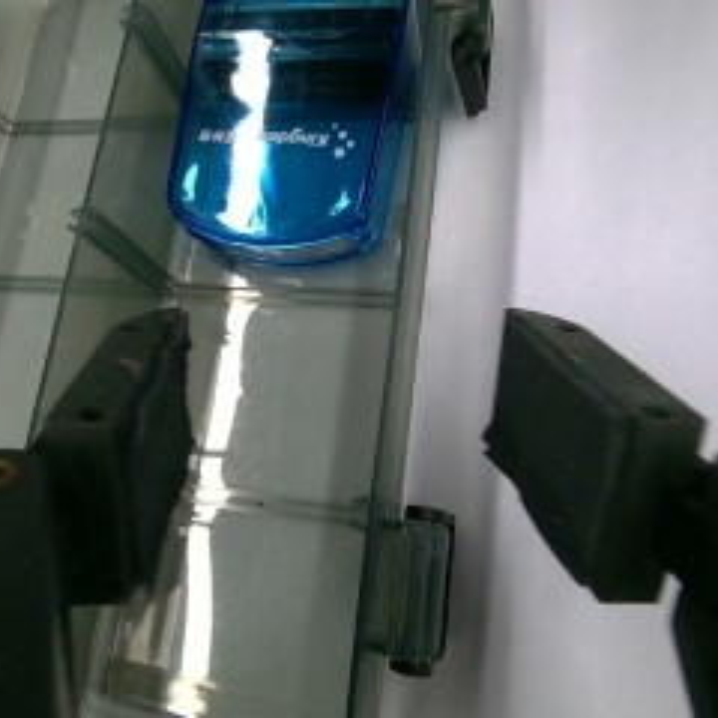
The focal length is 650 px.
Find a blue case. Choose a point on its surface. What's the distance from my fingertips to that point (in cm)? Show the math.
Where the fingertips would meet: at (357, 370), depth ~ 11.2 cm
Blue case: at (291, 118), depth ~ 14.2 cm
Ahead = object depth - fingertip depth = 14.2 - 11.2 = 3.0 cm
Right of the fingertips ~ -1.2 cm
Down from the fingertips ~ -5.5 cm
Straight-line distance = sqrt(ahead**2 + right**2 + down**2) = sqrt(3.0**2 + (-1.2)**2 + (-5.5)**2) = 6.4 cm
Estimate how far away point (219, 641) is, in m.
0.139
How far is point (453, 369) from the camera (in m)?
0.142
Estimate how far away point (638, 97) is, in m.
0.147
